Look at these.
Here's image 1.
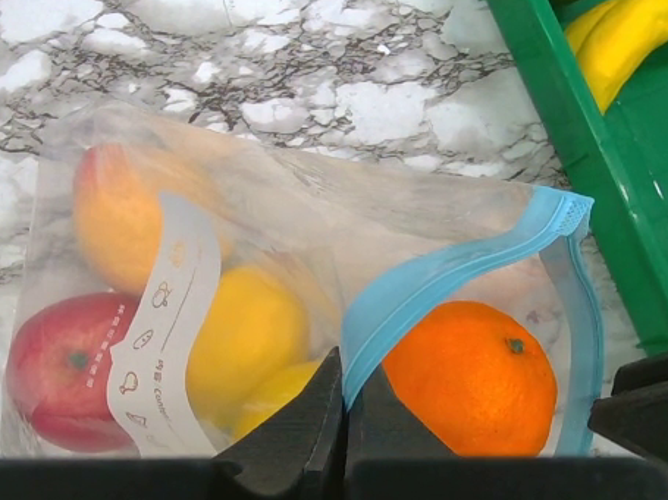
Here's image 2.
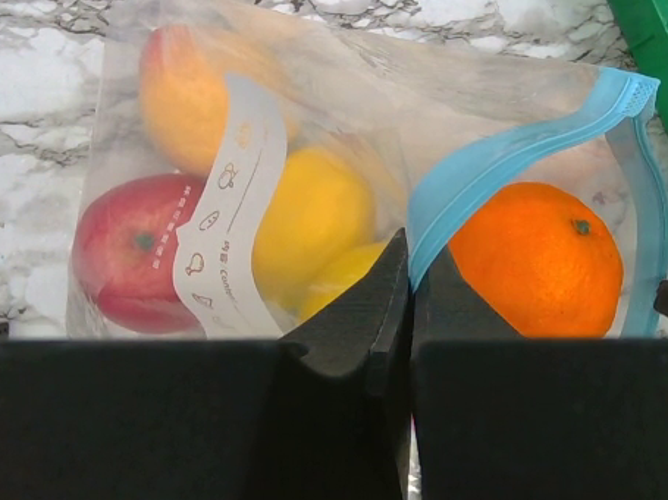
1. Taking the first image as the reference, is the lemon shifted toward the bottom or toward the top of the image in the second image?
toward the top
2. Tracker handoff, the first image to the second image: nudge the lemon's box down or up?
up
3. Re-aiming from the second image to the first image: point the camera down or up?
up
